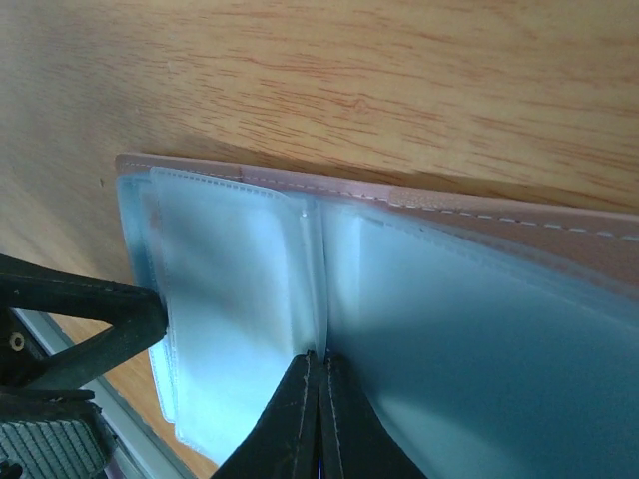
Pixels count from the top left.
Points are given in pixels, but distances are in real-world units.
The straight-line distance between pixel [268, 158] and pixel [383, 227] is 1.3 inches.
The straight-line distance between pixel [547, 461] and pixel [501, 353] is 0.8 inches.
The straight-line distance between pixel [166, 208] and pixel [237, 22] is 2.0 inches.
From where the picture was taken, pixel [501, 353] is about 2.5 inches away.
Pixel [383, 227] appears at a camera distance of 2.9 inches.
